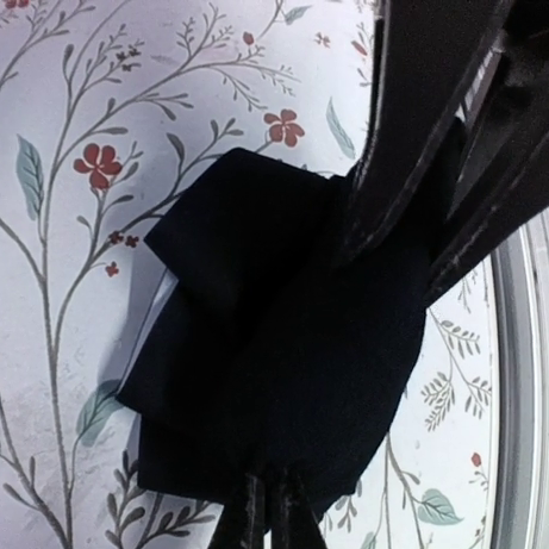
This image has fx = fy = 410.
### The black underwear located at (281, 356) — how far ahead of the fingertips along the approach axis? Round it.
approx. 0.01 meters

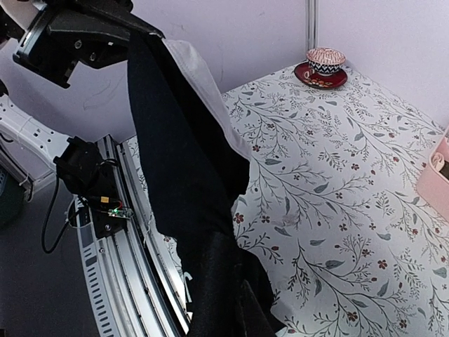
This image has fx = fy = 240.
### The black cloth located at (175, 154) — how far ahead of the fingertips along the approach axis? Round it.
approx. 0.05 meters

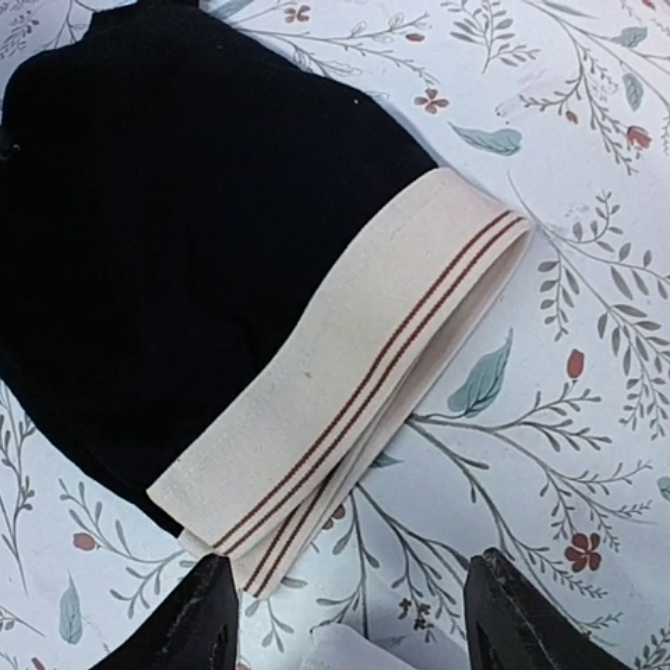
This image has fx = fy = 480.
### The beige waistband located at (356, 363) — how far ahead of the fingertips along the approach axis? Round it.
approx. 0.06 meters

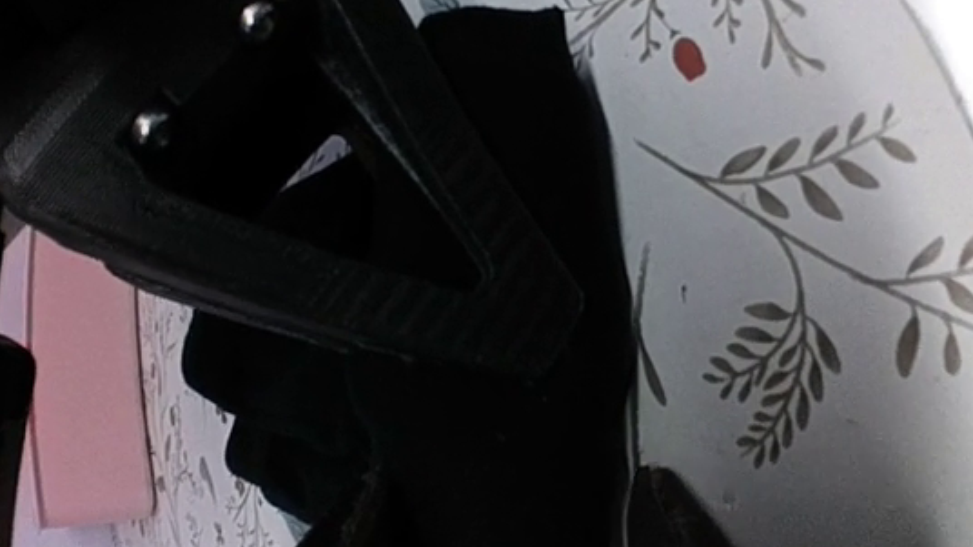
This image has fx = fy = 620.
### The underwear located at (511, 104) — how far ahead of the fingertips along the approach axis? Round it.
approx. 0.04 meters

